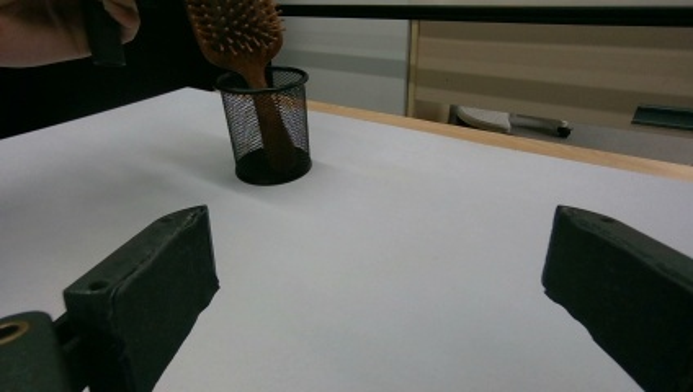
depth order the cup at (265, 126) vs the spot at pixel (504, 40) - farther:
the spot at pixel (504, 40)
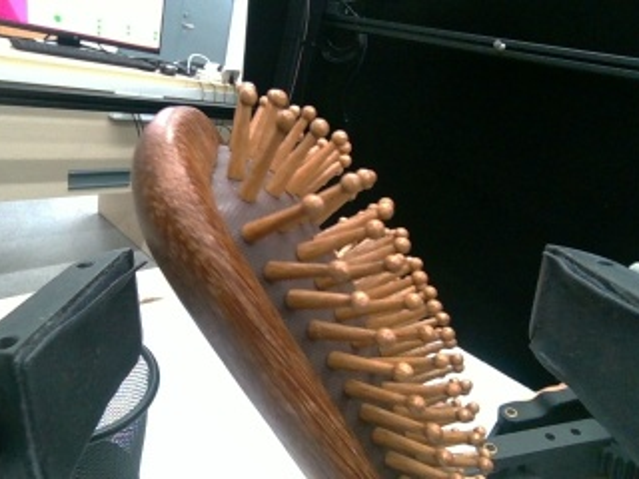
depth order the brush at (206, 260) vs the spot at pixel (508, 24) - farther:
the spot at pixel (508, 24)
